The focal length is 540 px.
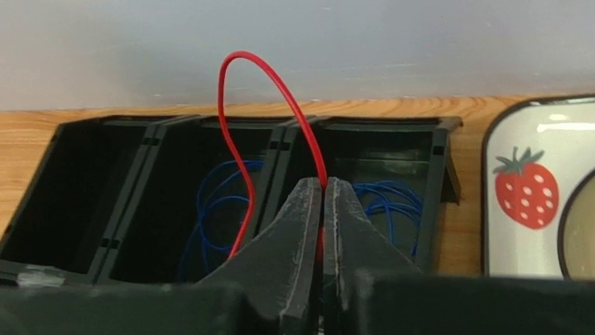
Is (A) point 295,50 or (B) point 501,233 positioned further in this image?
(A) point 295,50

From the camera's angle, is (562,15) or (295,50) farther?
(295,50)

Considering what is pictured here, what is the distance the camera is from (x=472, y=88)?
16.86 inches

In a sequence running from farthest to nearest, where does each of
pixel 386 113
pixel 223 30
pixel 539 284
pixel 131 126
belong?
pixel 131 126 → pixel 386 113 → pixel 223 30 → pixel 539 284

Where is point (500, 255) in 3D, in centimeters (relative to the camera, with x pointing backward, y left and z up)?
(-37.3, -14.3, -6.1)

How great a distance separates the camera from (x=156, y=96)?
557 millimetres

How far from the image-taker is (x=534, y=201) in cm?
38.1

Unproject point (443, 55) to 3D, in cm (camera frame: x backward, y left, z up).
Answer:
(-39.6, -11.1, 8.6)

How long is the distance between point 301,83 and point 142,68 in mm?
154

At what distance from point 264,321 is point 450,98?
1.414 feet

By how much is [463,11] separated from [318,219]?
281 mm

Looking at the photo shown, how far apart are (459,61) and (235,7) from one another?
17.4 centimetres

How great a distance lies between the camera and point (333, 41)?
16.08 inches

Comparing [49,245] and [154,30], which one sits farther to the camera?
[49,245]

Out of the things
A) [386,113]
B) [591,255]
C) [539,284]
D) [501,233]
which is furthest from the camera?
[386,113]

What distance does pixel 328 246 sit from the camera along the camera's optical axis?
9.8 cm

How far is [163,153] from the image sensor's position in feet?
1.47

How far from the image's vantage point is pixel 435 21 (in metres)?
0.36

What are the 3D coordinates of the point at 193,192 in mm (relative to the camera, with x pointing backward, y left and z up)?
(-484, 92, -21)

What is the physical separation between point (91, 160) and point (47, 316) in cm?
52.8

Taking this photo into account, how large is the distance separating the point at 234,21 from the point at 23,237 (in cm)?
26.0

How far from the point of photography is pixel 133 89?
0.56 meters

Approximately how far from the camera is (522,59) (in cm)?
38.1
